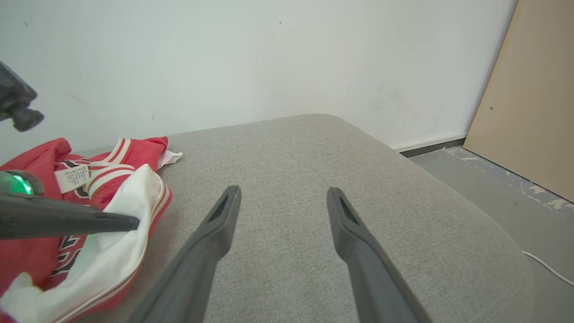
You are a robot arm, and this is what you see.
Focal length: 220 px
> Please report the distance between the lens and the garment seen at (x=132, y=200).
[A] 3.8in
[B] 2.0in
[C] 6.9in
[C] 6.9in
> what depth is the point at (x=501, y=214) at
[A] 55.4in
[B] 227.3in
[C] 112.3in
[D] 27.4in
[D] 27.4in
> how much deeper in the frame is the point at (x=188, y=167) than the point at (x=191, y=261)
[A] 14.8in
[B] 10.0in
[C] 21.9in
[B] 10.0in
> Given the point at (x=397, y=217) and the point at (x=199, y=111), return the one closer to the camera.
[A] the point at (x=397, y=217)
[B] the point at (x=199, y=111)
[A] the point at (x=397, y=217)
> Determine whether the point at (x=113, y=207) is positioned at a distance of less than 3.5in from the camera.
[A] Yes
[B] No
[B] No
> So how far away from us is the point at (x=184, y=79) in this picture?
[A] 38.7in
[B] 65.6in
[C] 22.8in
[C] 22.8in
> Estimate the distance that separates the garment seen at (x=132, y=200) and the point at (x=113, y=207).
0.7in
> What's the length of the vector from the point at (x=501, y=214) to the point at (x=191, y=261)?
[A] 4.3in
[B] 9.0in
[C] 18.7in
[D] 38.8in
[D] 38.8in
